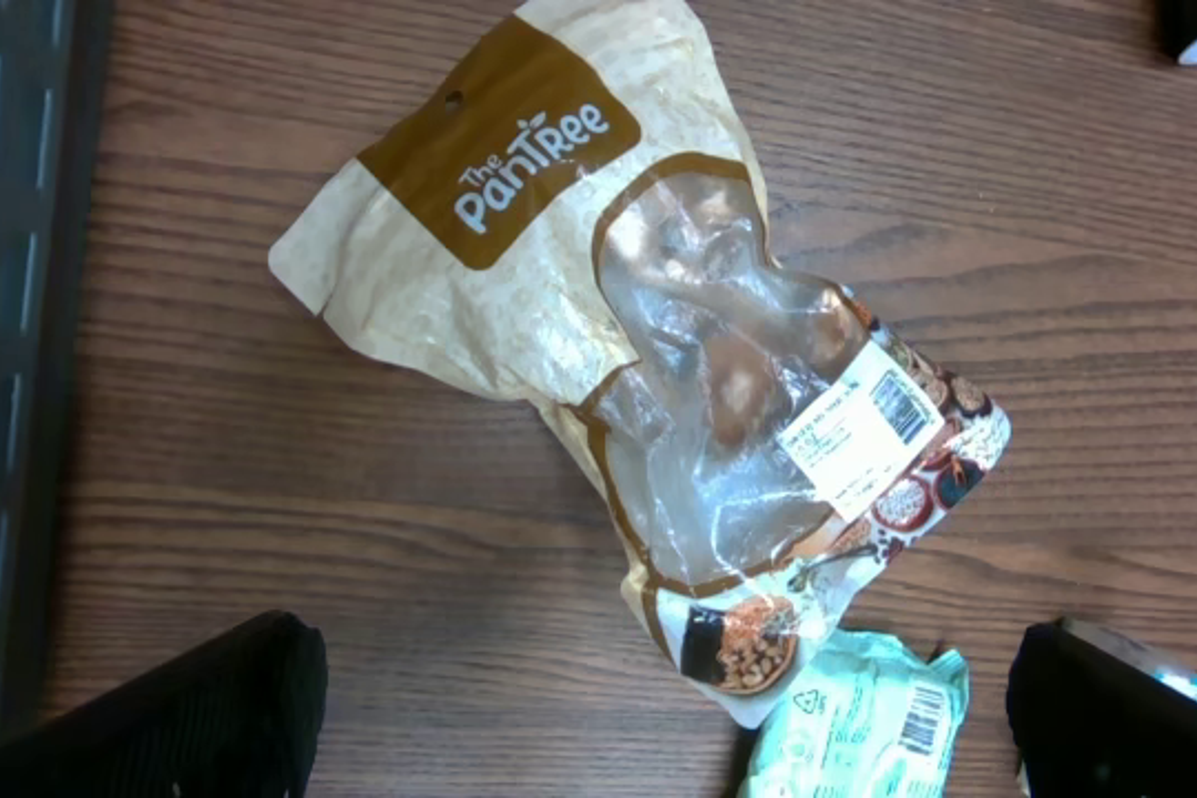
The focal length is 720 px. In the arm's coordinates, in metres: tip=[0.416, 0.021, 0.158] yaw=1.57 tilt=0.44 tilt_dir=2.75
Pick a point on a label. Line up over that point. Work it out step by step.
Label: pixel (858, 435)
Where the gripper would land: (576, 472)
Gap right in the picture ~ 0.088 m
Gap up in the picture ~ 0.016 m
Picture right, in the arm's axes = (cos(yaw), sin(yaw)) = (cos(1.57), sin(1.57)) = (0.001, 1.000)
Picture up, in the arm's axes = (-sin(yaw), cos(yaw)) = (-1.000, 0.001)
Move = gap right * picture right + gap up * picture up = 0.088 * (0.001, 1.000) + 0.016 * (-1.000, 0.001) = (-0.016, 0.088) m
New position = tip + move = (0.416, 0.021) + (-0.016, 0.088) = (0.400, 0.109) m
Distance to move = sqrt((-0.016)**2 + 0.088**2) = 0.089 m
Lined up before moving (within 0.02 m)? 0.089 >= 0.02, so no
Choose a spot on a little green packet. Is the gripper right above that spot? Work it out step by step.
Little green packet: pixel (867, 717)
Where the gripper would land: (576, 472)
Gap right in the picture ~ 0.103 m
Gap up in the picture ~ -0.088 m
Picture right, in the arm's axes = (cos(yaw), sin(yaw)) = (cos(1.57), sin(1.57)) = (0.001, 1.000)
Picture up, in the arm's axes = (-sin(yaw), cos(yaw)) = (-1.000, 0.001)
Move = gap right * picture right + gap up * picture up = 0.103 * (0.001, 1.000) + (-0.088) * (-1.000, 0.001) = (0.088, 0.103) m
New position = tip + move = (0.416, 0.021) + (0.088, 0.103) = (0.504, 0.124) m
Distance to move = sqrt(0.088**2 + 0.103**2) = 0.135 m
Lined up (within 0.02 m)? 0.135 >= 0.02, so no
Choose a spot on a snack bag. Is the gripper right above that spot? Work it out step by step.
Snack bag: pixel (522, 253)
Where the gripper would land: (576, 472)
Gap right in the picture ~ -0.018 m
Gap up in the picture ~ 0.068 m
Picture right, in the arm's axes = (cos(yaw), sin(yaw)) = (cos(1.57), sin(1.57)) = (0.001, 1.000)
Picture up, in the arm's axes = (-sin(yaw), cos(yaw)) = (-1.000, 0.001)
Move = gap right * picture right + gap up * picture up = -0.018 * (0.001, 1.000) + 0.068 * (-1.000, 0.001) = (-0.068, -0.018) m
New position = tip + move = (0.416, 0.021) + (-0.068, -0.018) = (0.348, 0.003) m
Distance to move = sqrt((-0.068)**2 + (-0.018)**2) = 0.070 m
Lined up (within 0.02 m)? 0.070 >= 0.02, so no
